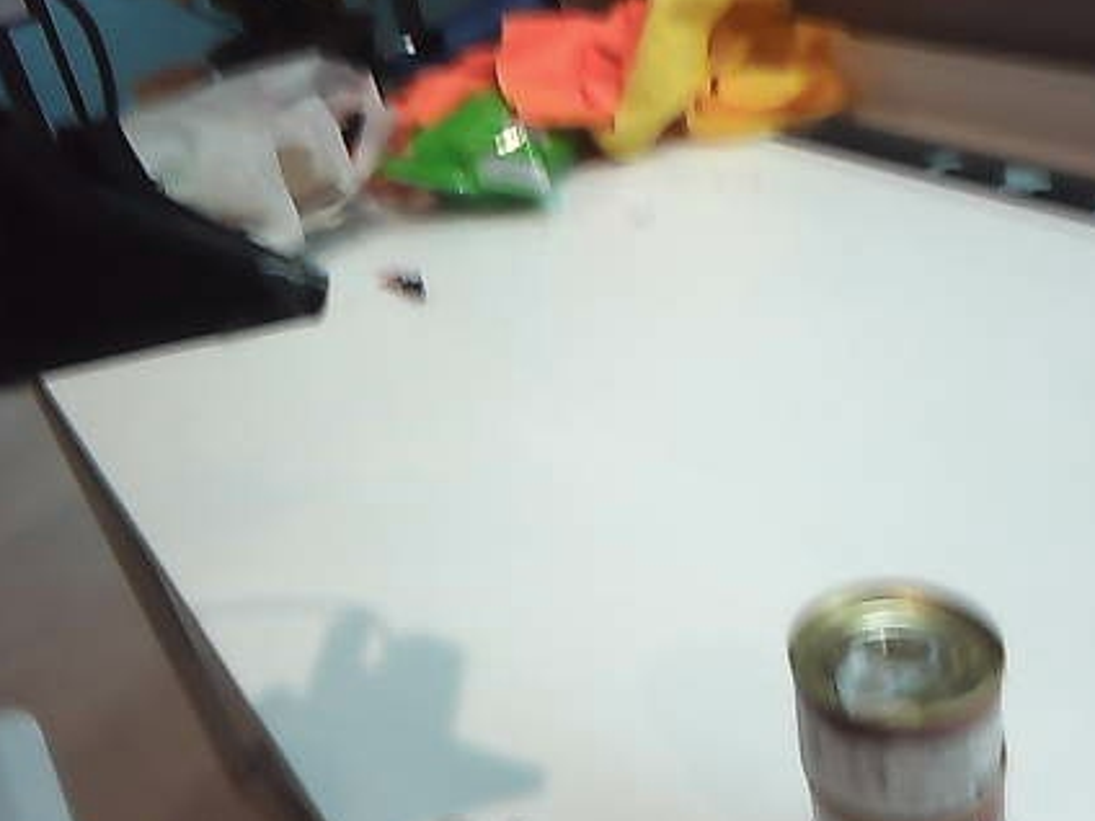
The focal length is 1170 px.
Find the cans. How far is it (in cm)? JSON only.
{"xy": [897, 783], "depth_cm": 29.3}
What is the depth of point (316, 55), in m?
0.904
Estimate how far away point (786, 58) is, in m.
1.000
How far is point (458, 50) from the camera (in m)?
1.036
